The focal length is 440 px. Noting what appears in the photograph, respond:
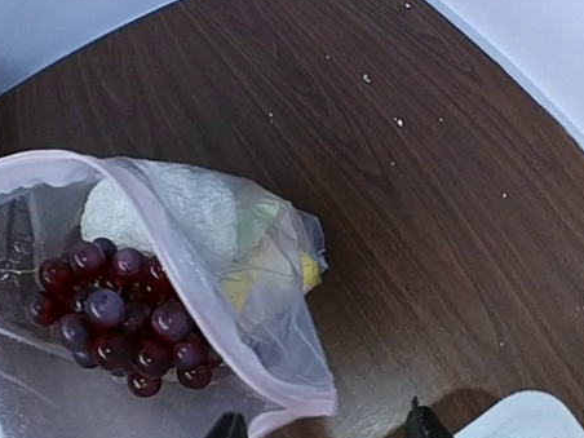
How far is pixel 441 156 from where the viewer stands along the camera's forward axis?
44.3 cm

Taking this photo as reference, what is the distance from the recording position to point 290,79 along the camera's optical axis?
499 mm

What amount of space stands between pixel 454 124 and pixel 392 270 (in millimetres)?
188

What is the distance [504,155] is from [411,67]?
0.157 meters

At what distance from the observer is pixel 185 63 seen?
1.708ft

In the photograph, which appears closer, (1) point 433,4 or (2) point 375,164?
(2) point 375,164

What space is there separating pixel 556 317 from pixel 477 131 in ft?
0.725

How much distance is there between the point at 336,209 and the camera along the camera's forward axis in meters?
0.424

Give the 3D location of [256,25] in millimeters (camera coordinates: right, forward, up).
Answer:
(-50, 545, 257)

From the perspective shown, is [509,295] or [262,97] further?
[262,97]

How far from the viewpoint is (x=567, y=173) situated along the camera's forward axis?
42.6 cm

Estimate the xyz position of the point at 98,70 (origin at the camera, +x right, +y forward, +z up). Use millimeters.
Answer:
(-263, 530, 196)

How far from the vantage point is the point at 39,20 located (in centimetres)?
52.4

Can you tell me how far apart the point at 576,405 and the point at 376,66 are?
1.425 ft

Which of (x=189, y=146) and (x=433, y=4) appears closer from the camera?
(x=189, y=146)

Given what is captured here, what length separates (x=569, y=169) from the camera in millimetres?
428

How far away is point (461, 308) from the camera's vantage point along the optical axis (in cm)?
37.5

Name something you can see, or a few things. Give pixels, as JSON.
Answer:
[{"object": "cauliflower", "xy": [118, 215]}]
